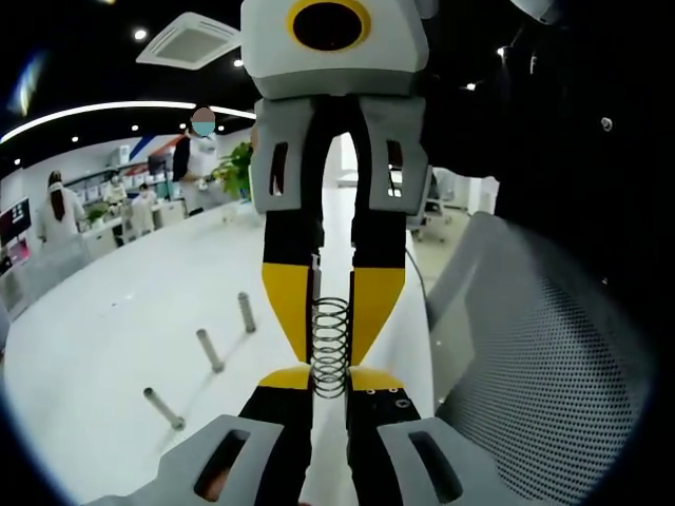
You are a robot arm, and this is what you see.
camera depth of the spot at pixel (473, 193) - 3.73 metres
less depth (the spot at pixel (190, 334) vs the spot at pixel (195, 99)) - the spot at pixel (190, 334)
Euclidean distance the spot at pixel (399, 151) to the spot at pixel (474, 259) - 0.24 metres
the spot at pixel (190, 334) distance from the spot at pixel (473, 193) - 4.80 metres
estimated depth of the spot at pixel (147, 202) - 1.94 metres
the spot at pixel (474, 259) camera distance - 0.26 metres
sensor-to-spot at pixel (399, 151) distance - 0.09 metres
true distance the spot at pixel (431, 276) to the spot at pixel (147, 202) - 3.38 metres
